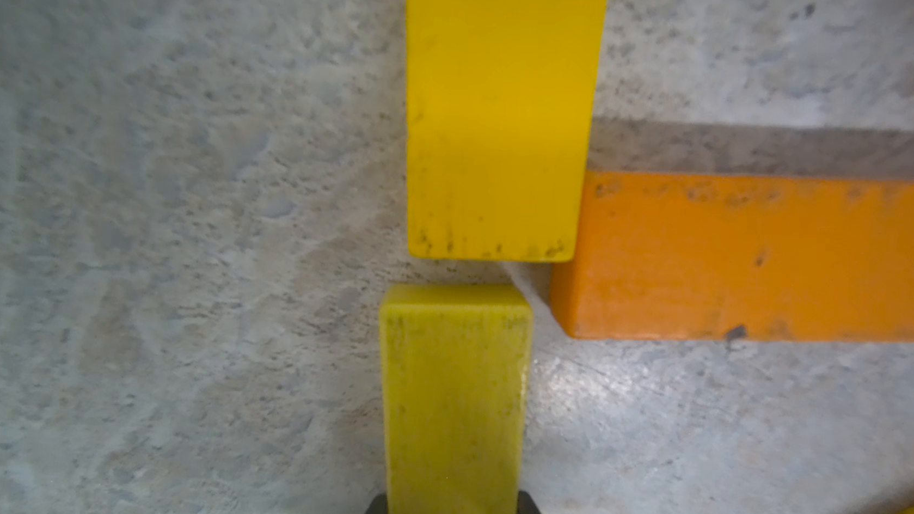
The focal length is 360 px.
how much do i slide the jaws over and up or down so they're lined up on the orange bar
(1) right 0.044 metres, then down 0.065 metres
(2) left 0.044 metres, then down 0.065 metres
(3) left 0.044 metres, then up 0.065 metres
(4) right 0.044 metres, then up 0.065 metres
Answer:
4
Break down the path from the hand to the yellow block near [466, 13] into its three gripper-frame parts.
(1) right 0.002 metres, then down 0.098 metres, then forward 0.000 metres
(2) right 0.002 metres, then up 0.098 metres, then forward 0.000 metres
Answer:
2
